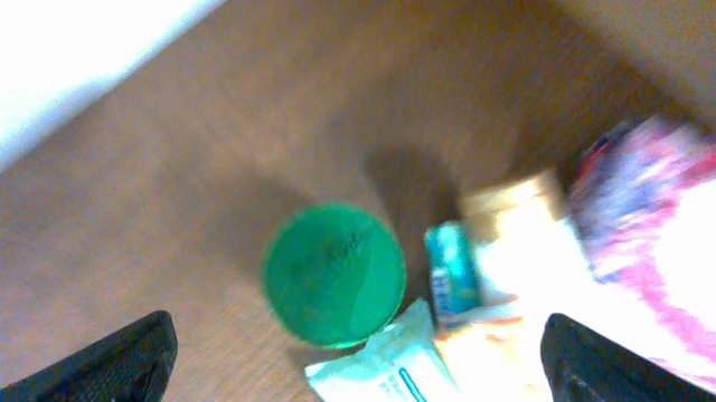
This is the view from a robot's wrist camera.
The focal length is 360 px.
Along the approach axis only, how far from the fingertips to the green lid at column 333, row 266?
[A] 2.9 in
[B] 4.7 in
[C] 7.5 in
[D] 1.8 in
[A] 2.9 in

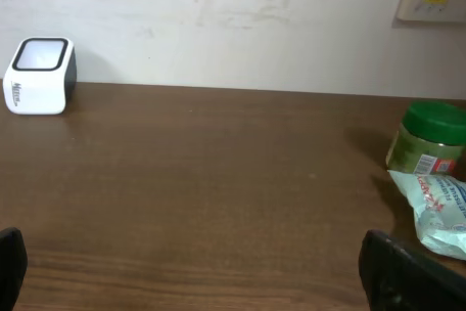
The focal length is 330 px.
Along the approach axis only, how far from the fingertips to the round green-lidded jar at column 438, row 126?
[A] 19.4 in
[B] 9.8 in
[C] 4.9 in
[B] 9.8 in

